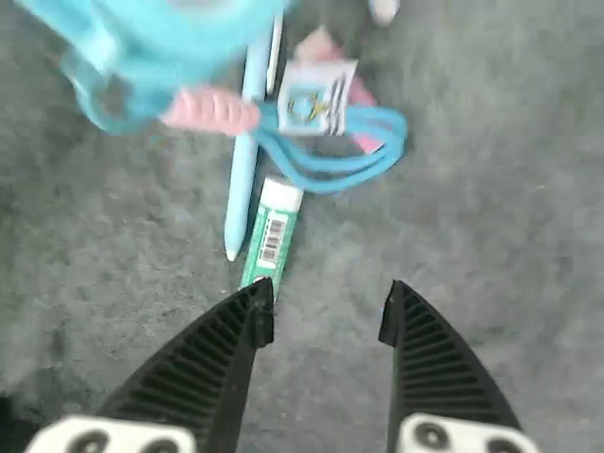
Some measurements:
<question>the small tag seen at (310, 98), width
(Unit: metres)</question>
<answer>0.034 metres.</answer>
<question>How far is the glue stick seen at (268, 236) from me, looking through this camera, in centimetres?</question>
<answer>22.6 centimetres.</answer>
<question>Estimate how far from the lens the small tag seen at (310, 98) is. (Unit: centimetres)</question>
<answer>20.8 centimetres.</answer>
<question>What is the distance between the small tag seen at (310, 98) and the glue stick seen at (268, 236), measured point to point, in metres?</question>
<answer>0.073 metres.</answer>
